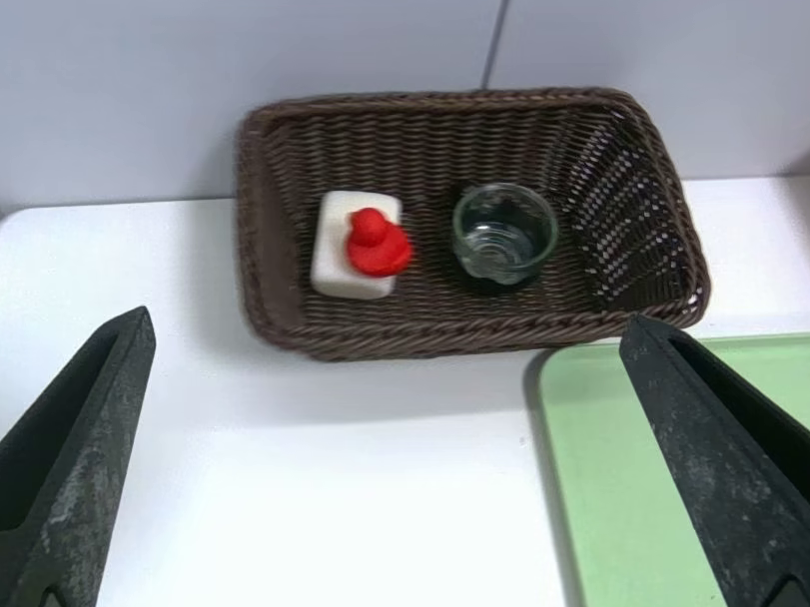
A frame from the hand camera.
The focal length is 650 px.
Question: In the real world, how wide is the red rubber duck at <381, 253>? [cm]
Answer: ~4.4 centimetres

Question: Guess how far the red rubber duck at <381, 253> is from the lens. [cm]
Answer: ~45.3 centimetres

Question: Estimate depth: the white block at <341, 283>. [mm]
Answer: ~472 millimetres

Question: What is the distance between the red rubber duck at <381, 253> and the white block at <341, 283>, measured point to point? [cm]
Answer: ~3.9 centimetres

